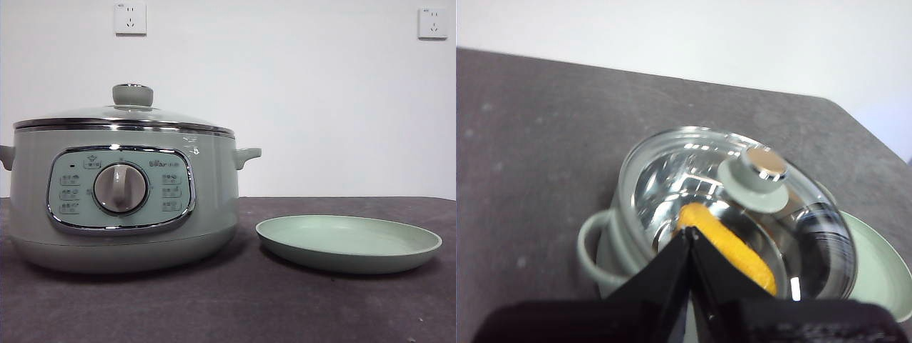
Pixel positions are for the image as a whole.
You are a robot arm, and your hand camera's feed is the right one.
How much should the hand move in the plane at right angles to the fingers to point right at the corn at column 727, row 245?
Jog 4.0 cm right and 12.1 cm down.
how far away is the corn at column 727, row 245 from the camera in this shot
Around 34.3 cm.
